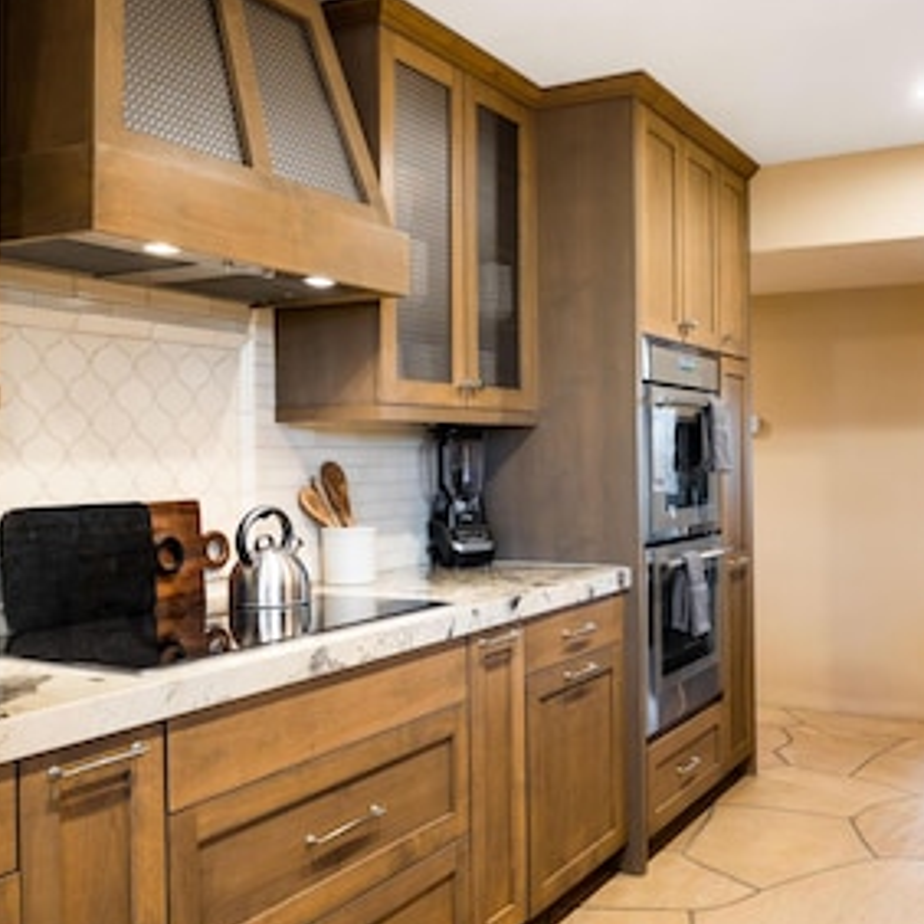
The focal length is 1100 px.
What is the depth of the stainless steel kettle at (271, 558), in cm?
245.3
